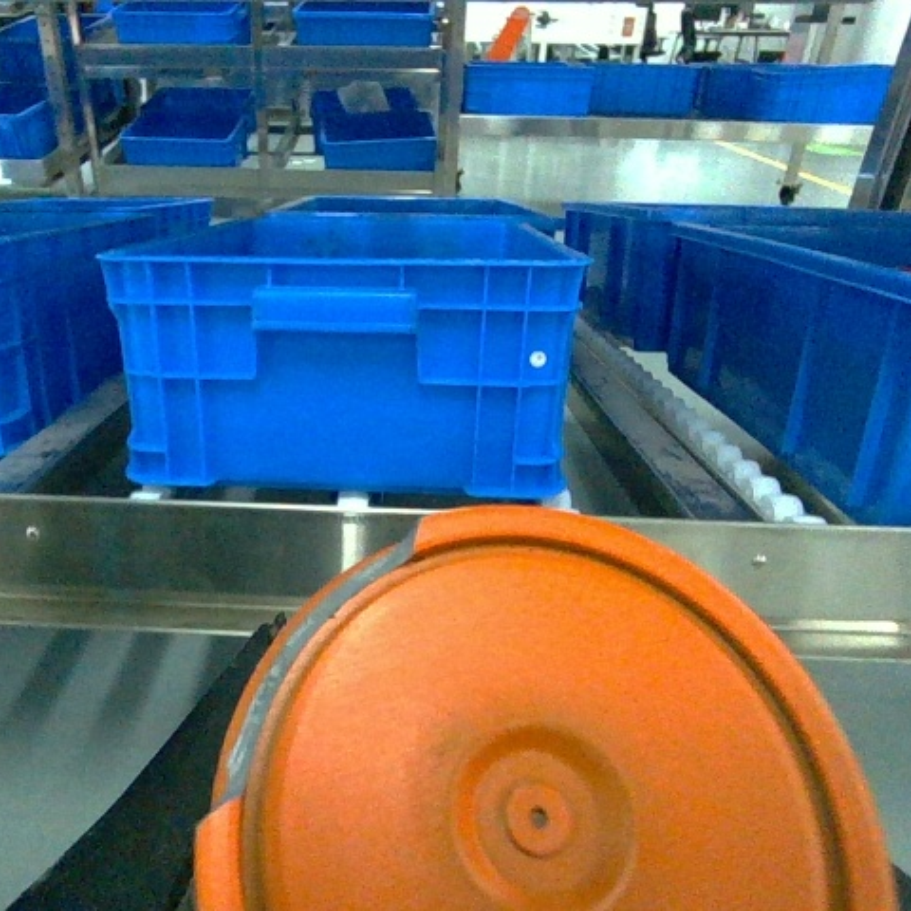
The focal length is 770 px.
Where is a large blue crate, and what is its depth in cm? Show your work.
Pixel: (367, 352)
Opposite edges: (124, 344), (568, 360)
Size in the image = √((568 - 124)² + (360 - 344)²) = 444 px
Actual size ≈ 29.4 cm
Depth = focal length · actual size / size in the image = 770 · 29.4 / 444 = 51.0 cm
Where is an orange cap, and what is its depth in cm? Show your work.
Pixel: (522, 712)
Opposite edges: (240, 708), (826, 708)
Size in the image = 826 - 240 = 586 px
Actual size ≈ 5.8 cm
Depth = focal length · actual size / size in the image = 770 · 5.8 / 586 = 7.6 cm
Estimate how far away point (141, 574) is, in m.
0.503
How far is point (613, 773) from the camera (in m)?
0.073
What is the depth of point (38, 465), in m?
0.529
